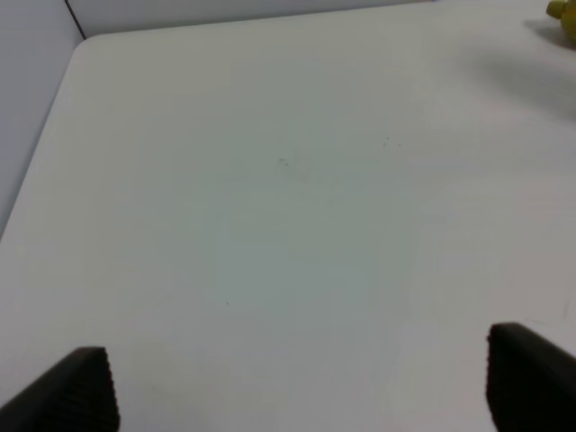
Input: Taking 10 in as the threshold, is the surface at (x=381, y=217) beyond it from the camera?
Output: yes
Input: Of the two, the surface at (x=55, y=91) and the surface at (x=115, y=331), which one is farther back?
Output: the surface at (x=55, y=91)
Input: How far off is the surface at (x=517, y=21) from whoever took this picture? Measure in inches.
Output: around 21 in
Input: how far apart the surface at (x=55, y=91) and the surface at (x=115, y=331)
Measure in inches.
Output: around 11 in
